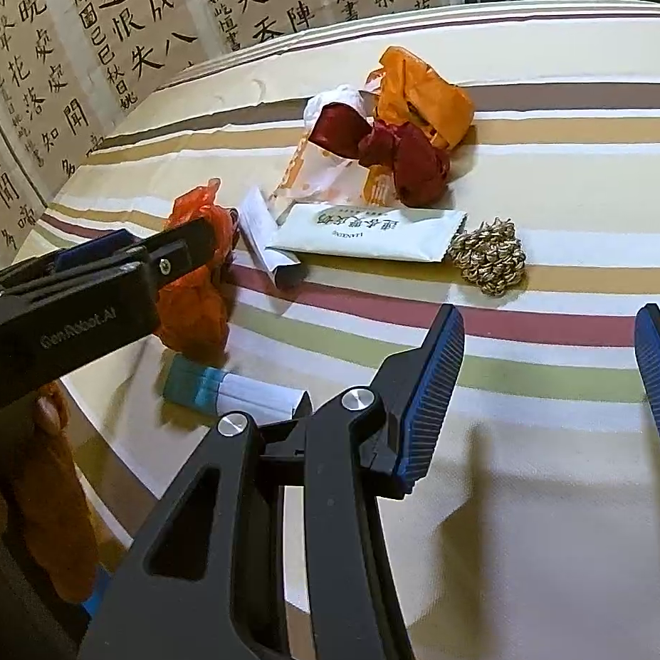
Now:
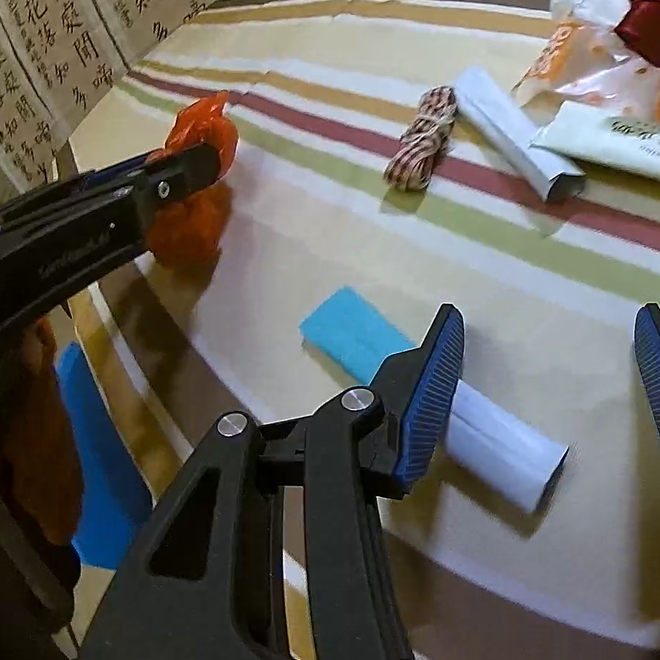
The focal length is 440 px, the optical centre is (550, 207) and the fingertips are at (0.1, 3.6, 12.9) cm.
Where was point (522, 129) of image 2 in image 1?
[265, 234]
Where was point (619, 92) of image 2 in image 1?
[337, 185]
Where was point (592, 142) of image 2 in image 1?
[301, 235]
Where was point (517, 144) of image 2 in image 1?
[258, 248]
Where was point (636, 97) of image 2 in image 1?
[352, 186]
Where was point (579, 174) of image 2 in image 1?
[295, 264]
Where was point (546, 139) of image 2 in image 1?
[274, 240]
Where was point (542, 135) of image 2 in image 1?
[273, 237]
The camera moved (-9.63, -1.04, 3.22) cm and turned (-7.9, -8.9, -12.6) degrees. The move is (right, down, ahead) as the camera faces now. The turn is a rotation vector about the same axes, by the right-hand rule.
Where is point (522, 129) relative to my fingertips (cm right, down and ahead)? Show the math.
Same point in image 1: (265, 234)
Lens distortion: too large to triangulate
Estimated depth ≈ 17.1 cm
Right of the camera = (x - centre x) × depth / focal length = (522 - 550) × 17.1 / 440 = -1.1 cm
Down from the camera = (y - centre y) × depth / focal length = (129 - 207) × 17.1 / 440 = -3.0 cm
From the fingertips = (right, down, depth) - fingertips = (-1.1, -3.0, 17.1) - (0.1, 3.6, 12.9) = (-1.2, -6.6, 4.2) cm
Would the fingertips close on that exact spot? no
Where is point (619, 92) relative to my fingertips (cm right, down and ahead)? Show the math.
Same point in image 1: (337, 185)
Lens distortion: too large to triangulate
Estimated depth ≈ 17.7 cm
Right of the camera ≈ 2.8 cm
Down from the camera ≈ -4.8 cm
From the fingertips = (right, down, depth) - fingertips = (2.8, -4.8, 17.7) - (0.1, 3.6, 12.9) = (2.7, -8.4, 4.8) cm
Would the fingertips close on that exact spot? no
